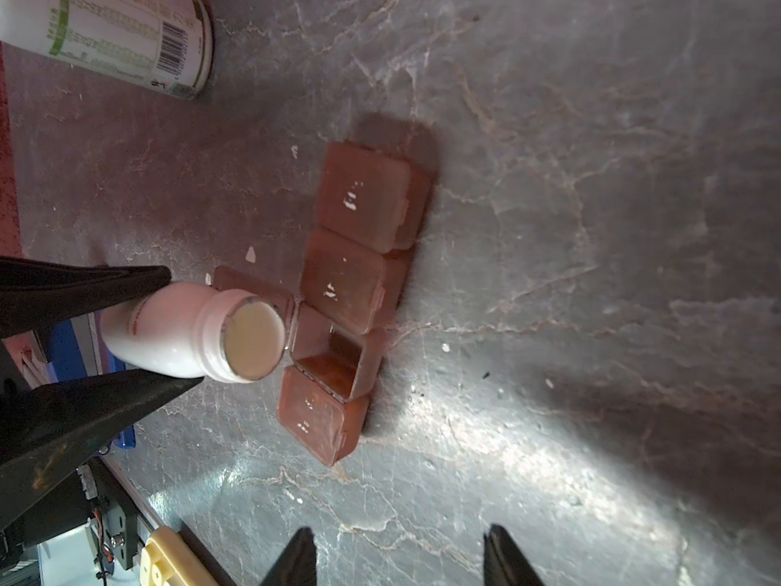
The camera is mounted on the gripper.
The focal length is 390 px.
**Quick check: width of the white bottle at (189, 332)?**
Probably around 3.1 cm.

